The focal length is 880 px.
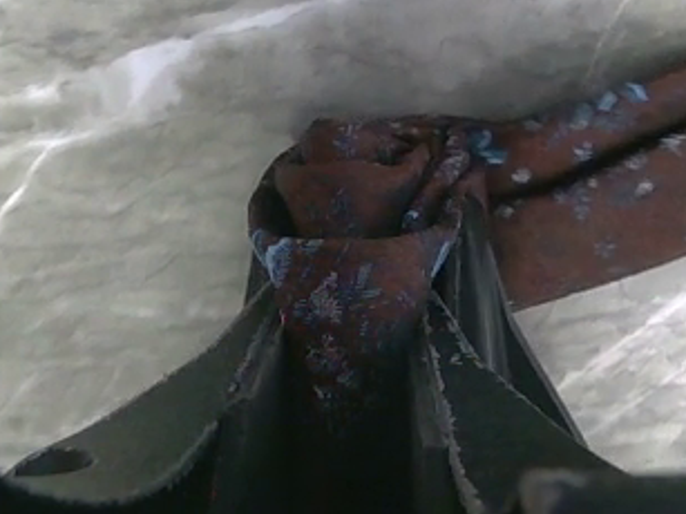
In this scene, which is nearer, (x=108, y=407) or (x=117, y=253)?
(x=117, y=253)

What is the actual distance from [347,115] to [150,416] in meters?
0.091

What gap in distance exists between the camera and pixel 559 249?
190mm

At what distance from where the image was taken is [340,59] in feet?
0.522

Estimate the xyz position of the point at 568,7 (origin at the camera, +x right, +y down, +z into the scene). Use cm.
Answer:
(4.3, -4.7, 16.1)

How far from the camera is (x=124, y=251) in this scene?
0.180m

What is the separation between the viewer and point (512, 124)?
176 mm

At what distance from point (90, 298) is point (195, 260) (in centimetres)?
2.3

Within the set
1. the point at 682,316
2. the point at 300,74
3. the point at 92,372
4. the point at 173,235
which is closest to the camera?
the point at 300,74

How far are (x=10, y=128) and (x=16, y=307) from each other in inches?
1.75

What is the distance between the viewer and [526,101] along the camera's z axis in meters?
0.174

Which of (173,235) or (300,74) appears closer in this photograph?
(300,74)

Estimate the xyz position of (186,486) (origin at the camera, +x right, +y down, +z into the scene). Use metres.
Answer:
(-0.013, 0.019, 0.075)

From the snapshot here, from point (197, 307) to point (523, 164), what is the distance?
0.253 feet

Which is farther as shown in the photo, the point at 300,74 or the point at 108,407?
the point at 108,407

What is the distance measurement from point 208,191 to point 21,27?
0.047 metres

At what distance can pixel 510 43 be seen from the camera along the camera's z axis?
16.4cm

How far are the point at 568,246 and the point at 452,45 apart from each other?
55 mm

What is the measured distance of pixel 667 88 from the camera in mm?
174

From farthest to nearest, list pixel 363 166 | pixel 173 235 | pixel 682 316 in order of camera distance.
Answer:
1. pixel 682 316
2. pixel 173 235
3. pixel 363 166

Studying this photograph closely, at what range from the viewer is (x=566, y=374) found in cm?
24.3

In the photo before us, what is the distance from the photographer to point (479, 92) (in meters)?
0.170

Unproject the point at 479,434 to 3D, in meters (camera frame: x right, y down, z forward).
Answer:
(0.013, 0.017, 0.085)
